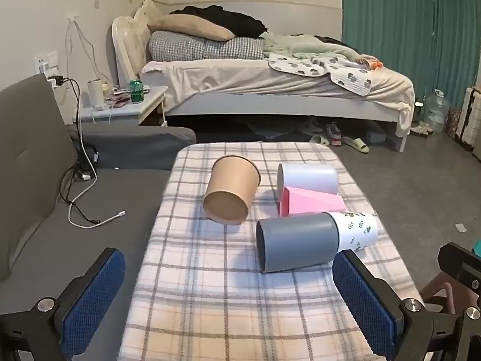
**Question:** How wide do my fingers need to spread to hold the brown paper cup at (233, 184) in millimetres? Roughly is fine.
**Answer:** 72 millimetres

**Question:** If I'm looking through this camera, how far away is the plaid cloth at (167, 46) in millimetres? Roughly is fine.
**Answer:** 1602 millimetres

**Question:** From this vantage point, how far off is the brown paper cup at (233, 184) in millimetres? Roughly is fine.
**Answer:** 384 millimetres

**Question:** What size is the brown paper cup at (233, 184) along its longest edge in millimetres? Roughly is fine.
**Answer:** 115 millimetres

**Question:** Tell me the distance between the brown paper cup at (233, 184) and the plaid cloth at (167, 46). I need it in millimetres. Roughly is fine.
**Answer:** 1607 millimetres

